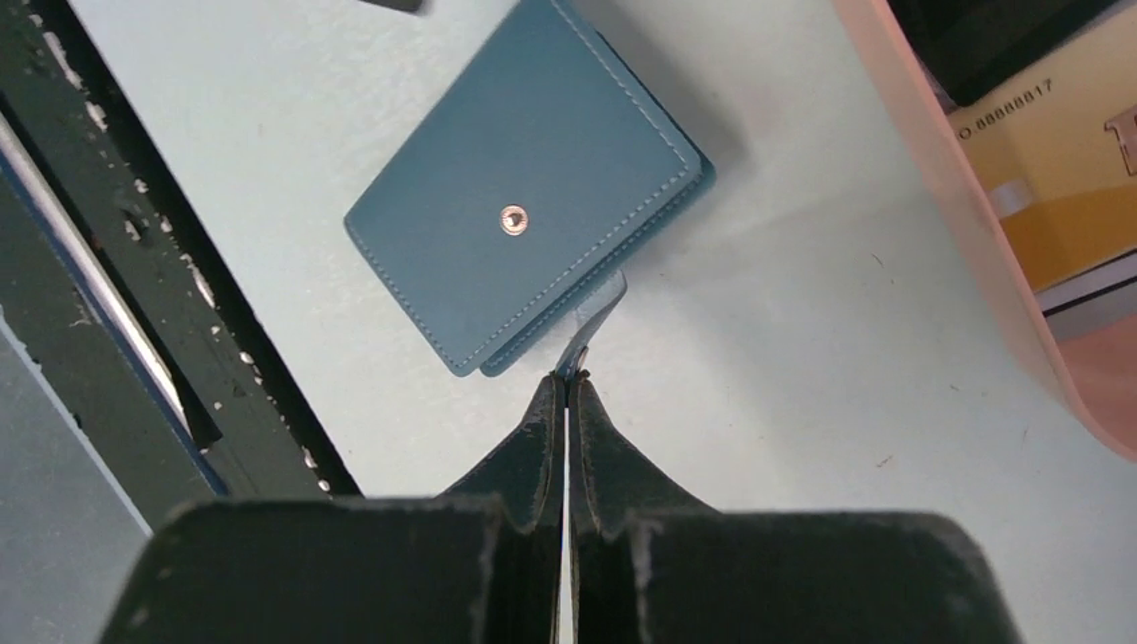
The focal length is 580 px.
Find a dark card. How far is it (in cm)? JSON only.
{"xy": [994, 32], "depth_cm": 13.9}
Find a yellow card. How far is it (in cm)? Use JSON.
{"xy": [1059, 168], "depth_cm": 14.6}
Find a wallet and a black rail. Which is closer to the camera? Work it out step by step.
Wallet: pixel (536, 163), depth ≈ 16.8 cm
Black rail: pixel (126, 289), depth ≈ 25.4 cm
Comparison: 16.8 < 25.4
Closer to the camera: wallet
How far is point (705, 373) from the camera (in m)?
0.201
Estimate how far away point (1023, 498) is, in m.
0.187
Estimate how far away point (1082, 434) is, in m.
0.176
